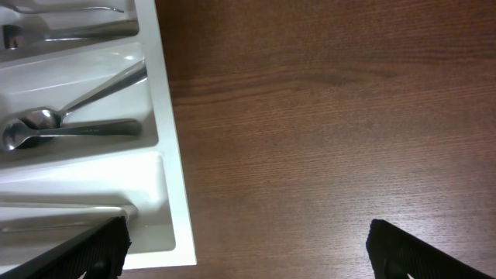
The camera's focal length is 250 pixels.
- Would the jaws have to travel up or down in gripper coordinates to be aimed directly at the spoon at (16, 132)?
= down
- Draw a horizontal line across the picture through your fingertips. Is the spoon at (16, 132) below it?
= no
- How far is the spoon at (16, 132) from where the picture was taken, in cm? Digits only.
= 29.8
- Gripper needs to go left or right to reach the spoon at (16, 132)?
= left
